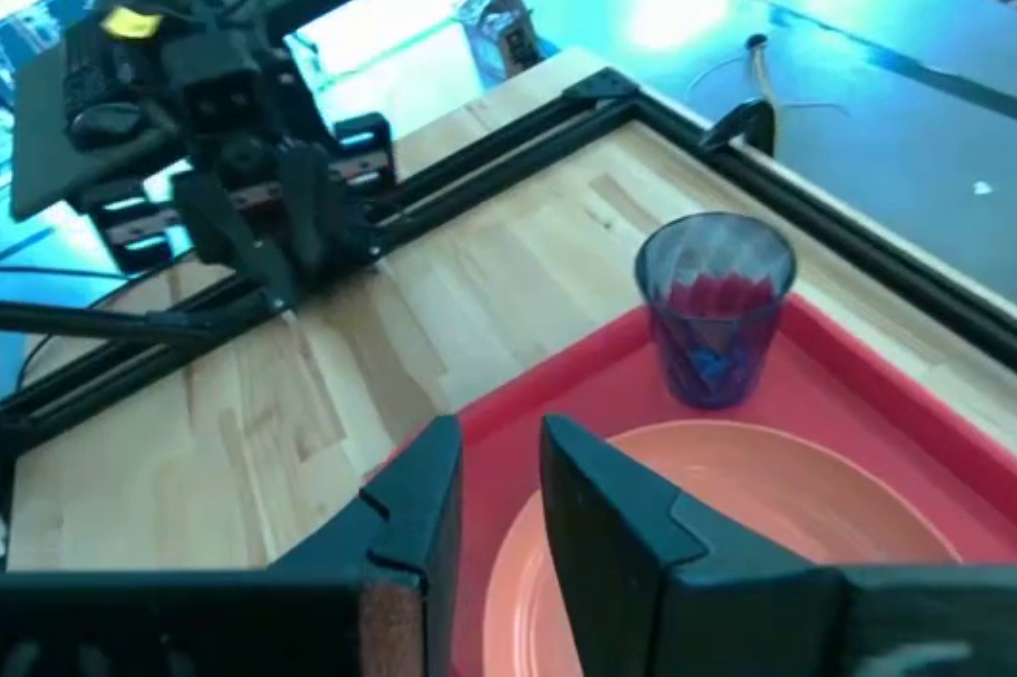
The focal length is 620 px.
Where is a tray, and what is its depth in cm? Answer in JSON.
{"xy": [833, 397], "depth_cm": 41.5}
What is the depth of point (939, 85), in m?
1.776
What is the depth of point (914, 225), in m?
1.503
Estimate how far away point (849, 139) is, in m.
1.743
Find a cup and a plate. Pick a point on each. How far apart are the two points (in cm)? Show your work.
Cup: pixel (714, 261), depth ~ 40.5 cm
Plate: pixel (762, 474), depth ~ 38.4 cm
Gap across the image ~ 13.6 cm
Depth gap = 40.5 - 38.4 = 2.1 cm
Total distance = sqrt(gap across the image**2 + depth gap**2) = sqrt(13.6**2 + 2.1**2) = 13.8 cm
